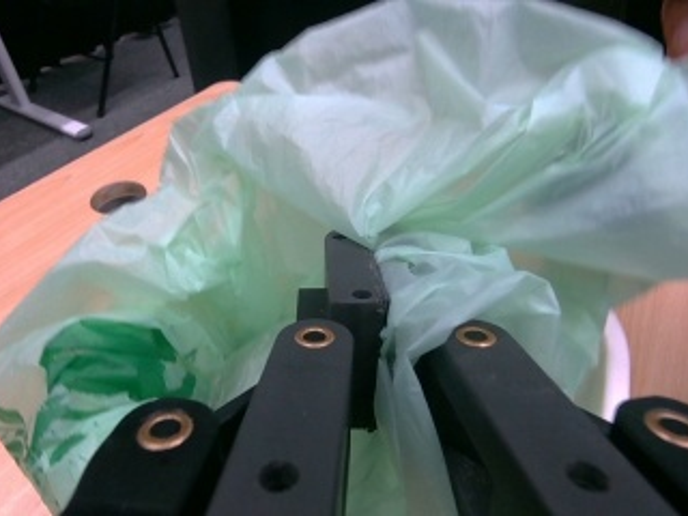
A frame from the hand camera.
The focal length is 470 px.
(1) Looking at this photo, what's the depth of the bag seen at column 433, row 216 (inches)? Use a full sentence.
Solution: By my estimate, the bag seen at column 433, row 216 is 4.4 inches from the camera.
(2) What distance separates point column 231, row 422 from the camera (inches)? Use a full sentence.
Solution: In this image, the depth of point column 231, row 422 is roughly 2.5 inches.
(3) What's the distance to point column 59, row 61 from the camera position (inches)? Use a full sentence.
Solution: Looking through the camera, point column 59, row 61 is about 78.7 inches away.
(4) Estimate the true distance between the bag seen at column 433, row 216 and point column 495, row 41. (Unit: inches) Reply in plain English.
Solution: Straight-line distance, the bag seen at column 433, row 216 to point column 495, row 41: 2.1 inches.
